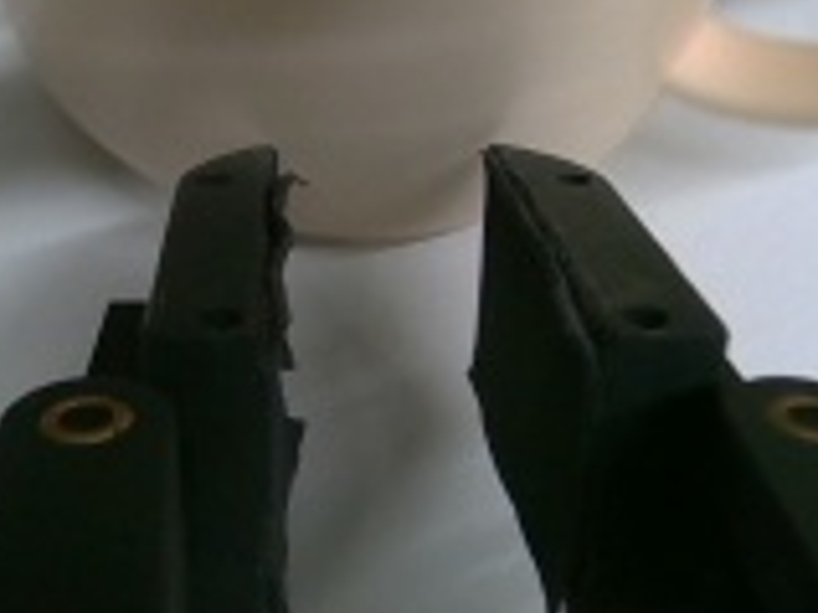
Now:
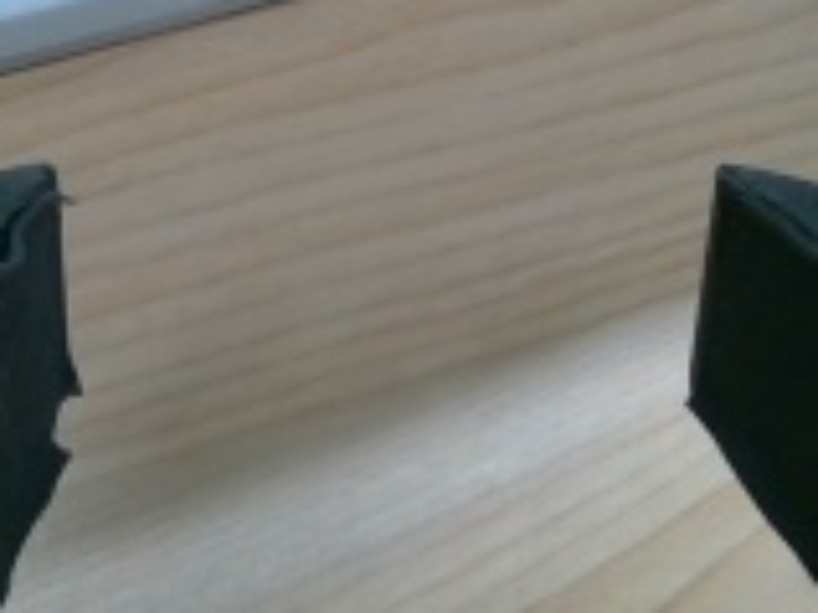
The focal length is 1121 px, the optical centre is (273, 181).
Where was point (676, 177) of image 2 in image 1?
out of view
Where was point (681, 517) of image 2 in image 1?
out of view
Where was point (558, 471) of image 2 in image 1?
out of view
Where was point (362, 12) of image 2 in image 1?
out of view
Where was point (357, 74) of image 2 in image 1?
out of view
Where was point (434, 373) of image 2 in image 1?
out of view
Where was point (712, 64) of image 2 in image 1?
out of view
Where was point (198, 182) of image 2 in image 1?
out of view
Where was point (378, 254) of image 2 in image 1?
out of view
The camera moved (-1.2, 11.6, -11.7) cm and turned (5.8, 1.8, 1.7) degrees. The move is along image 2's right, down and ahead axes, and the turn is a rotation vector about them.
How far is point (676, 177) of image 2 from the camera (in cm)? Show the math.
Match in image 1: out of view, so can't triangulate
Depth ≈ 19.4 cm
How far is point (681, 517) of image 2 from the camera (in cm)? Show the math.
Match in image 1: out of view, so can't triangulate
Depth ≈ 15.7 cm
